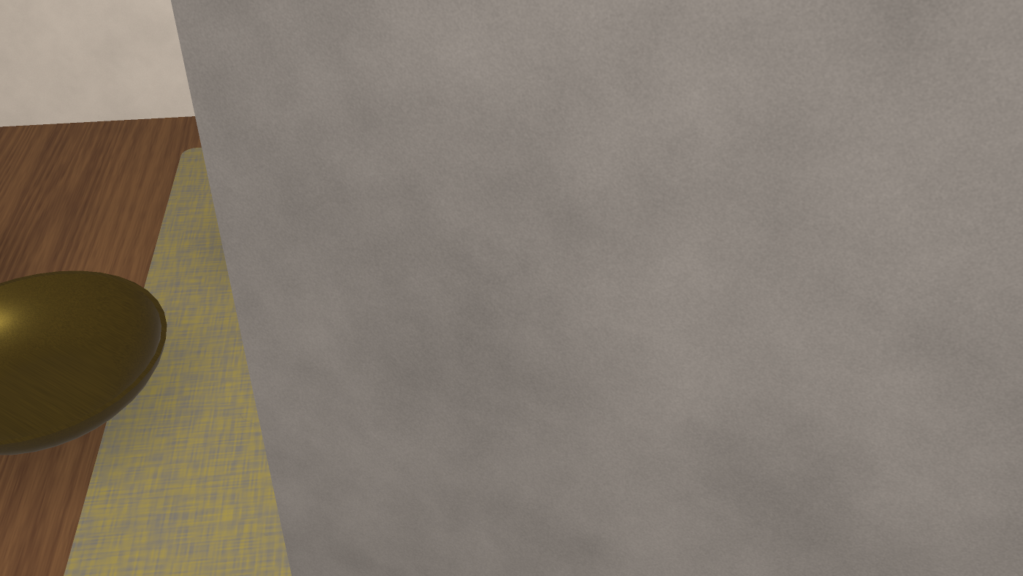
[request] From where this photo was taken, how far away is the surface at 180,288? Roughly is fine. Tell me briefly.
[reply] Looks like 65 centimetres.
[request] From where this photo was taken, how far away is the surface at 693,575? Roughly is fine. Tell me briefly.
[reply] Looks like 31 centimetres.
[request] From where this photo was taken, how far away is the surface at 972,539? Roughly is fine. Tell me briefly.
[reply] Looks like 26 centimetres.
